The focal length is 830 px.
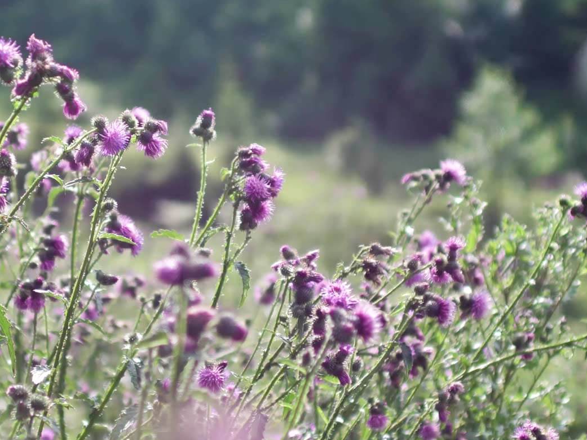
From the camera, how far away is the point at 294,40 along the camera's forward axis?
33.8m

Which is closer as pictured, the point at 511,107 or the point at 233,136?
the point at 511,107

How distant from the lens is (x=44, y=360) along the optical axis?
234 cm

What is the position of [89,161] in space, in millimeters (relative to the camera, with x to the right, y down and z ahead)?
(-579, -168, 2328)

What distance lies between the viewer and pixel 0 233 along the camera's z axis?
2.03 metres

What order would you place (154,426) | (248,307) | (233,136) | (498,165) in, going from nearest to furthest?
(154,426), (248,307), (498,165), (233,136)

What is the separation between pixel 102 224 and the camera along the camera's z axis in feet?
7.64

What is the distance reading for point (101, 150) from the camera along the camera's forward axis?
7.10 feet

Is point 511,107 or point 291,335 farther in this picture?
point 511,107

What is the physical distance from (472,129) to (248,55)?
17.7 meters

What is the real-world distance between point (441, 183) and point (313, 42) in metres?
31.0

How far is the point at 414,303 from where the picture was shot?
2257 mm

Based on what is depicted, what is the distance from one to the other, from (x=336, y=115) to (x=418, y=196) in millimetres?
28938

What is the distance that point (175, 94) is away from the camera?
107 feet

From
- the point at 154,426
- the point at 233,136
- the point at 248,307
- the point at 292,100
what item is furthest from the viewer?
the point at 292,100

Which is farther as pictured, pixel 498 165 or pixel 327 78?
pixel 327 78

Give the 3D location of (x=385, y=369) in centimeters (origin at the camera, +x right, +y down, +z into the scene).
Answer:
(30, 49, 274)

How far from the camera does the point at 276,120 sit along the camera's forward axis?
3123 cm

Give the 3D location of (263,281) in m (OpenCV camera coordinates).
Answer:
(-0.13, 0.27, 3.56)

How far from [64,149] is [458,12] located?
32.5 m

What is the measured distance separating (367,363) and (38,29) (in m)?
35.2

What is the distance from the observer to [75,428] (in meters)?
4.12

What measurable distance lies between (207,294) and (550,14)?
101ft
